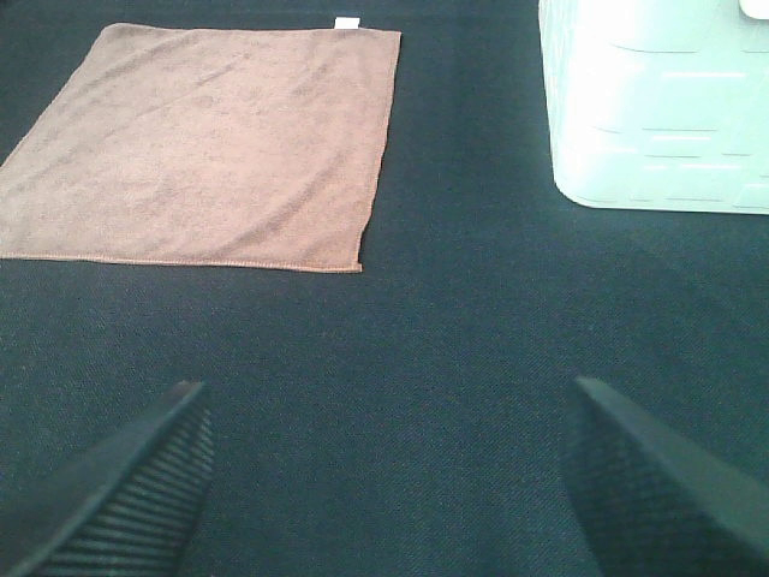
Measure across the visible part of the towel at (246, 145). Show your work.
Real size ≈ 32.0 cm
Edge pixels: (25, 136), (382, 152)
Apparent size = √((382 - 25)² + (152 - 136)²) = 357 px
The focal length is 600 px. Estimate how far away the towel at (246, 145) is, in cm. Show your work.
Depth = focal length · real size / apparent size = 600 · 32.0 / 357 = 53.8 cm
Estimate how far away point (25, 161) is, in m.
0.52
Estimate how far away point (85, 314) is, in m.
0.42
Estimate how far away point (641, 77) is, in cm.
37.3
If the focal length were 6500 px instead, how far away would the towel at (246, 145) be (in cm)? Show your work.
Depth = focal length · real size / apparent size = 6500 · 32.0 / 357 = 582.6 cm
